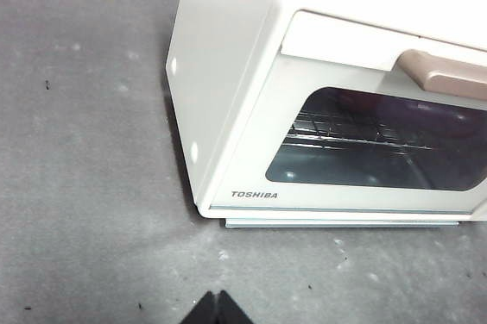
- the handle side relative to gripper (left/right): right
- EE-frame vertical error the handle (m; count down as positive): -0.063
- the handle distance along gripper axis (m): 0.122
